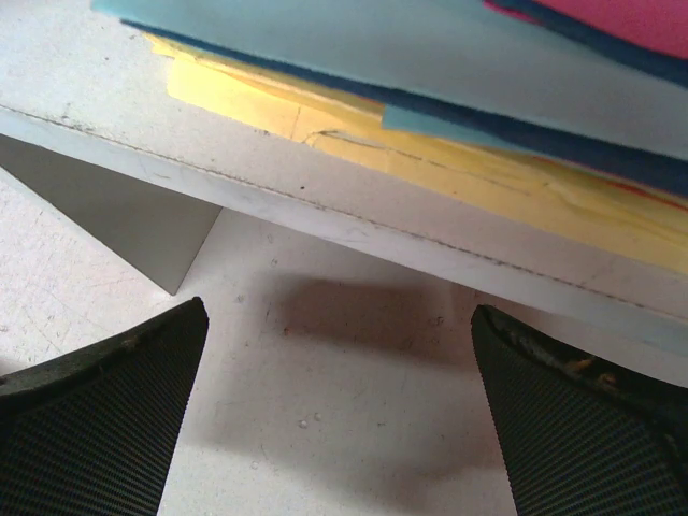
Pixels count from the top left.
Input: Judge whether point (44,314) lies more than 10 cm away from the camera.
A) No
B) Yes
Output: B
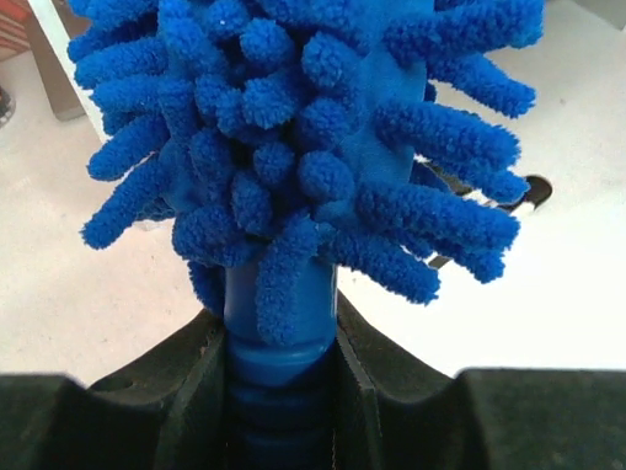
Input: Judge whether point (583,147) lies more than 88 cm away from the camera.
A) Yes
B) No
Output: B
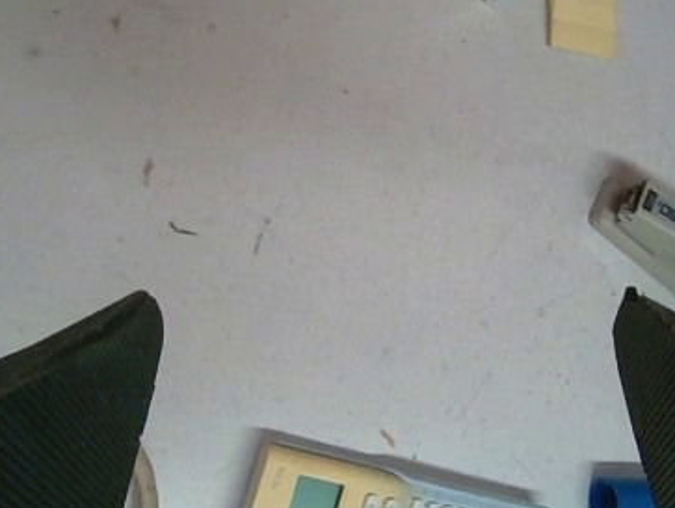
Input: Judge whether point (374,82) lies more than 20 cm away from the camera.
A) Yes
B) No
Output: A
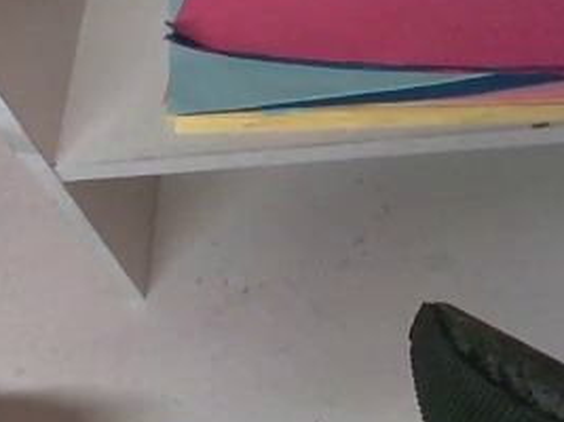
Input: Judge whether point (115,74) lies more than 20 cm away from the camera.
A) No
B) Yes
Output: B
